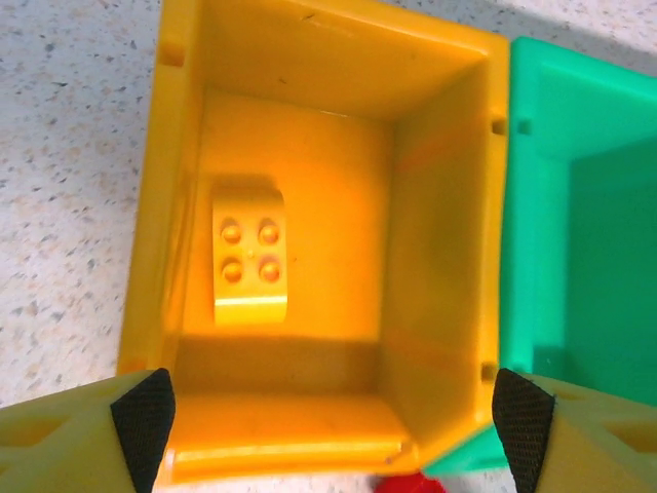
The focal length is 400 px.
The green bin @ column 585, row 195 sits 9 inches from the gripper's fingertips.
